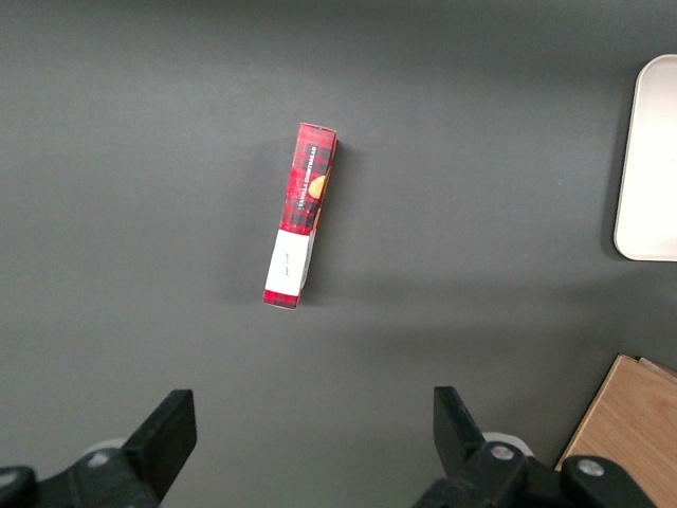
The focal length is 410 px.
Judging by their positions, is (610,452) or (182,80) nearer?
(182,80)

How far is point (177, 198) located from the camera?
0.539m

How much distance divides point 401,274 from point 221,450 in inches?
14.69

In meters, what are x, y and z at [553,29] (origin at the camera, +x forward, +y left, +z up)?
(0.514, -0.268, 0.291)

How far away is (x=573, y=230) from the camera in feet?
1.837

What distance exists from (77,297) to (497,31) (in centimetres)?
65.5

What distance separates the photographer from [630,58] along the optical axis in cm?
52.4

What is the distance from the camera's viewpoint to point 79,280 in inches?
21.89

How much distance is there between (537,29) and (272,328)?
0.521 m

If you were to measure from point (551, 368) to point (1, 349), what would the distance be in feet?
2.342

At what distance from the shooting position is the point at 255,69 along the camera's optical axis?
51.3 centimetres

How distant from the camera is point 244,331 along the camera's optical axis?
574 mm

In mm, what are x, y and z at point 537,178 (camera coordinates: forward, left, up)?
(546, -263, 109)

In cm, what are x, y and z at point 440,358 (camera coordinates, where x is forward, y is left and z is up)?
(58.8, -14.2, -14.1)

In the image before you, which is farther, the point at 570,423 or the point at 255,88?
the point at 570,423

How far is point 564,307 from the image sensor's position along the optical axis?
22.73 inches

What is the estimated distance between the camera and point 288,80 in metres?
0.517

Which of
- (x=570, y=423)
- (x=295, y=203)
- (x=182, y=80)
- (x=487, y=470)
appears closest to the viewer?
(x=487, y=470)

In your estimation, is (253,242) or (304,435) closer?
(253,242)

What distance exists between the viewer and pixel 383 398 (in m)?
0.597

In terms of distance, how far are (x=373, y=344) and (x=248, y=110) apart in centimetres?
35.6

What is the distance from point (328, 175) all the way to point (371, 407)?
340mm

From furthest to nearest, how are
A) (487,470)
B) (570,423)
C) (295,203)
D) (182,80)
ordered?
(570,423) > (182,80) > (295,203) > (487,470)
